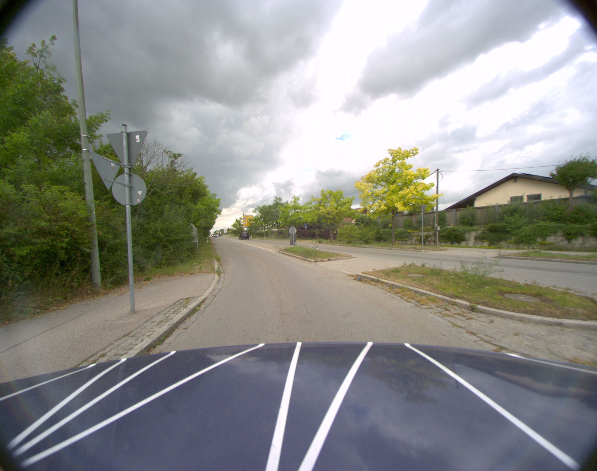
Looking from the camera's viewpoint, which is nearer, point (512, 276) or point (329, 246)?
point (512, 276)

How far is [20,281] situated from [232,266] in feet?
22.3

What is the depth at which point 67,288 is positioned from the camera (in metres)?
4.91

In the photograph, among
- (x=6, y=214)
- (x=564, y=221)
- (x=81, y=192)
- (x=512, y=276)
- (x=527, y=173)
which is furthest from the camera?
(x=527, y=173)

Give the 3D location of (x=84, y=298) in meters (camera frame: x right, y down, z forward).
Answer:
(-5.23, 1.47, 5.10)

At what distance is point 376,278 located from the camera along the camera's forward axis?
20.1 ft

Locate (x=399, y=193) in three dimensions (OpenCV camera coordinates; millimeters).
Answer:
(6414, -2886, 13479)

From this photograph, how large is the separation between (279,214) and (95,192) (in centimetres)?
3521

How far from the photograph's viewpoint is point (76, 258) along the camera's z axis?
5255 mm

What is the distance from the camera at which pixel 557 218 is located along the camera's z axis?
13.1m

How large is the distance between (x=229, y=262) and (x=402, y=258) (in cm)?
912

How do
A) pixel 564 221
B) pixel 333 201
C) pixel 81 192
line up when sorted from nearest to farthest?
pixel 81 192
pixel 564 221
pixel 333 201

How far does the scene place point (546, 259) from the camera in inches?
326

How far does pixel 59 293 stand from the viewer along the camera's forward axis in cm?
489

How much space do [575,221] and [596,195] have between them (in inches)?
74.9

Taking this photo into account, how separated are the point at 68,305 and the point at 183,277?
10.4 feet

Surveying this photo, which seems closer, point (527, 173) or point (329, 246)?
point (329, 246)

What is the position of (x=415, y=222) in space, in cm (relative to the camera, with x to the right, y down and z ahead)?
(1230, -156, 2220)

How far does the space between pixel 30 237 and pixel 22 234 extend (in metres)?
0.26

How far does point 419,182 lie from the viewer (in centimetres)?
1471

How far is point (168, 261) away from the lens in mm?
8967

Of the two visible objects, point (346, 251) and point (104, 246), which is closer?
point (104, 246)

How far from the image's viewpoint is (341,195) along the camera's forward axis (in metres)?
23.6
